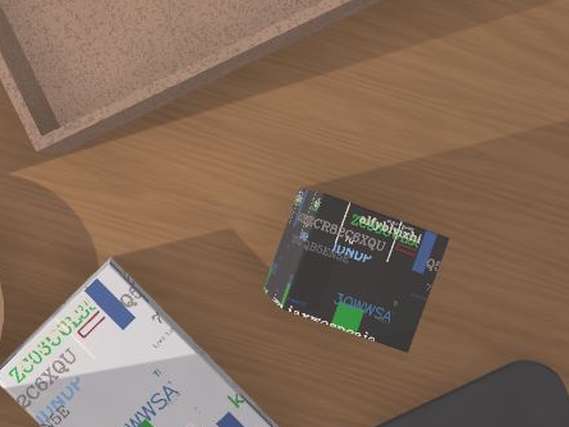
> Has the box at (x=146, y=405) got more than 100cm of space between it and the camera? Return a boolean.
false
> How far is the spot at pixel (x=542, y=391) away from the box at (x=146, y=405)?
26.2cm
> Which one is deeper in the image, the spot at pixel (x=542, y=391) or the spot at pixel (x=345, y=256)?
the spot at pixel (x=542, y=391)
